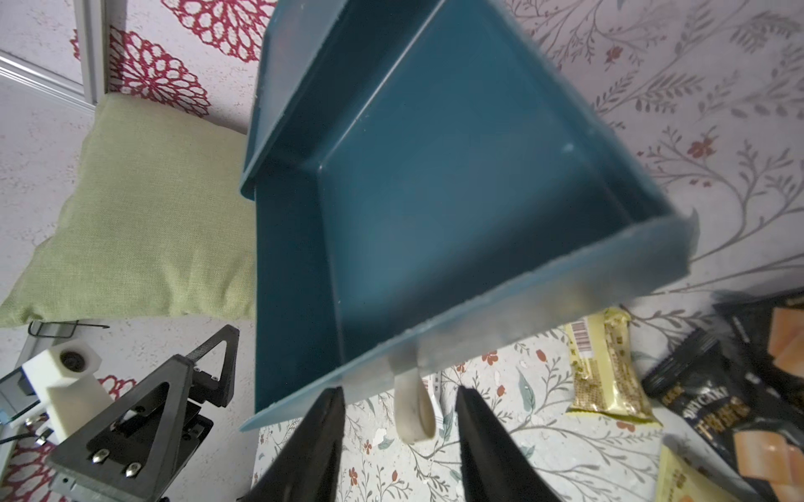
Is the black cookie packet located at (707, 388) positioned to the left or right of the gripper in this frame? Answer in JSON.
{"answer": "right"}

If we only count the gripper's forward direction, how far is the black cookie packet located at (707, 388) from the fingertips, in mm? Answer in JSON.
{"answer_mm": 47}

